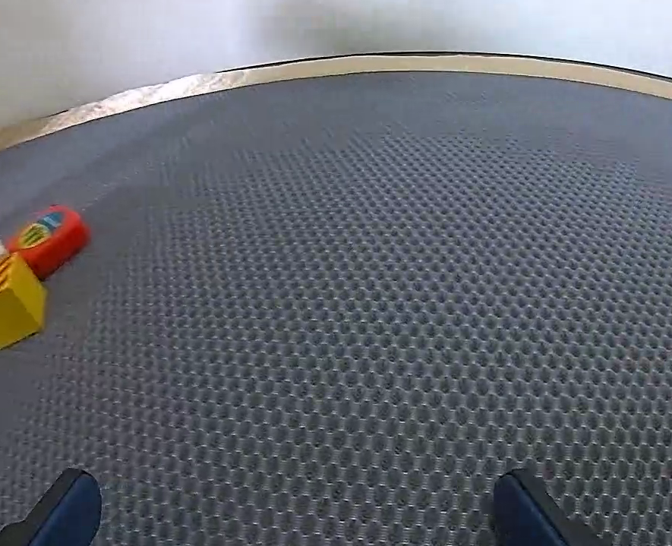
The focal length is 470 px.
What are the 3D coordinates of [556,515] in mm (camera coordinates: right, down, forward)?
(47, 47, 79)

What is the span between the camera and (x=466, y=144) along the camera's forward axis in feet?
0.75

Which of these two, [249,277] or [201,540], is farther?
[249,277]

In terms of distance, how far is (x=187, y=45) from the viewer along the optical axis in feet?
1.40

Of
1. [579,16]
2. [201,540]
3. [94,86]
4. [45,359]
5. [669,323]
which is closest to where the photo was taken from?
[201,540]

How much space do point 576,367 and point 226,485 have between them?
0.11m

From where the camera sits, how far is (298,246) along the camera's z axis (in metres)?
0.19

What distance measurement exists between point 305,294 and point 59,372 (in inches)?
4.02

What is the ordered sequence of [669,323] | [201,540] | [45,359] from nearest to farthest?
[201,540] → [669,323] → [45,359]

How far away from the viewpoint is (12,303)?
6.40 inches

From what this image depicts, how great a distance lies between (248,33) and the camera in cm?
41.2

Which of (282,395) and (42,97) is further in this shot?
(42,97)

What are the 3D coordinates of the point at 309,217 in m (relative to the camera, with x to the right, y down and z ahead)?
(-0.011, -0.024, 0.200)

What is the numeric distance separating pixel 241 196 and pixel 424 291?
109mm

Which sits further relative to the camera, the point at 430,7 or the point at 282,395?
the point at 430,7

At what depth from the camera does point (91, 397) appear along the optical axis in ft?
0.48

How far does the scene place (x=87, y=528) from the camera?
0.08 m

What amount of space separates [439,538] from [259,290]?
0.356ft

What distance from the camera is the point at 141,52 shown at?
43.7 centimetres

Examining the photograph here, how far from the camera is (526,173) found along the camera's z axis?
0.20m

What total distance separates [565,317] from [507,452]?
55 mm

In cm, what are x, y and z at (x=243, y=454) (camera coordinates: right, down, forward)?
(-2.6, 5.1, 12.4)
